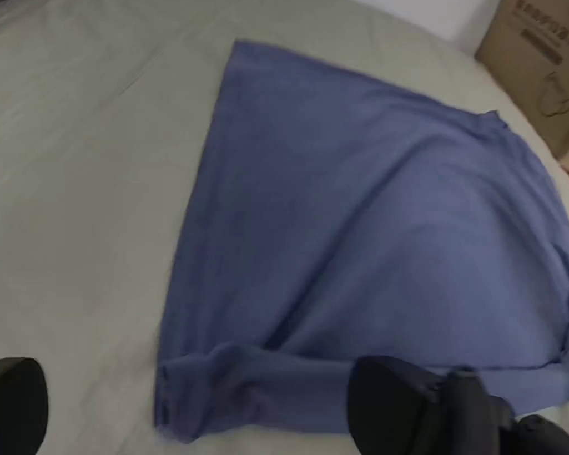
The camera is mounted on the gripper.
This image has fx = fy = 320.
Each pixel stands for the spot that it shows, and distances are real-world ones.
What distance separates the spot at (243, 402) from the spot at (161, 333)? Roughly is fine. Answer in a sentence.
distance from the spot at (243, 402) to the spot at (161, 333) is roughly 0.06 m
What distance separates the spot at (166, 370) from the spot at (383, 215)? Roughly is fine. Answer in a sentence.
distance from the spot at (166, 370) to the spot at (383, 215) is roughly 0.22 m
What distance separates the spot at (429, 184) from the spot at (468, 170)? Roughly is fine. Answer in a sentence.
distance from the spot at (429, 184) to the spot at (468, 170) is roughly 0.11 m
What is the depth value of the spot at (161, 333)? Roughly is fine. Answer in a sentence.
Relative to the camera, the spot at (161, 333) sits at a depth of 0.17 m.
What is the depth value of the spot at (166, 370)? Roughly is fine. Answer in a sentence.
Relative to the camera, the spot at (166, 370) sits at a depth of 0.16 m.
